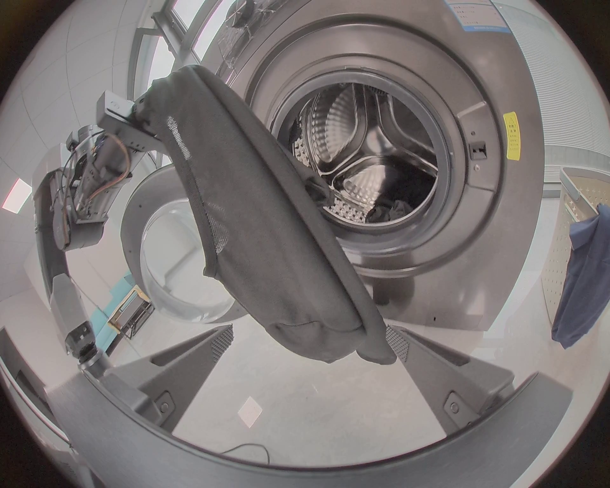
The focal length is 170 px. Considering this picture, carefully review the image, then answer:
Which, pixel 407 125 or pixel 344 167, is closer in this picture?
pixel 407 125

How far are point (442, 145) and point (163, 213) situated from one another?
0.504 metres

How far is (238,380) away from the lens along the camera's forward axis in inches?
15.67

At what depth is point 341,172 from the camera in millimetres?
553

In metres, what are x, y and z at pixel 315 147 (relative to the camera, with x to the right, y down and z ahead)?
(0.037, -0.339, 0.529)

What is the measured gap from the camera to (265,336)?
0.528m

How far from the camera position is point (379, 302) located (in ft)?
1.268

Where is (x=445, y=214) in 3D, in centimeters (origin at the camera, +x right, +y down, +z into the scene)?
(20.4, -4.3, 19.2)

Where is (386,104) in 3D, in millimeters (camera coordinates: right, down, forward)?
(214, -365, 322)

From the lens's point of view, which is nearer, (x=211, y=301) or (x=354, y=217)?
(x=211, y=301)

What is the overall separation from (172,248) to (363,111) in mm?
609

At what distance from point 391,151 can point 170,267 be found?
67.8 cm

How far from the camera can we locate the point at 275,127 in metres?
0.247

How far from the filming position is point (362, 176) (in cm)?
52.0

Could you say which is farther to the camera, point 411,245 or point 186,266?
point 186,266

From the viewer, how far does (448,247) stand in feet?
0.740

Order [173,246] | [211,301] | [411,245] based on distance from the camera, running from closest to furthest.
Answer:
[411,245]
[173,246]
[211,301]

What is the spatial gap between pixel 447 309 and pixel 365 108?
52.9cm

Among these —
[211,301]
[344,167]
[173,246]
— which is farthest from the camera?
[344,167]

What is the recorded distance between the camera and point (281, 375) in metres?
0.379

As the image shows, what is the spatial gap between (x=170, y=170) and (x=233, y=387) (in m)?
0.612

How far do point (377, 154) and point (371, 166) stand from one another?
0.046 meters

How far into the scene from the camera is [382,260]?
0.337 m
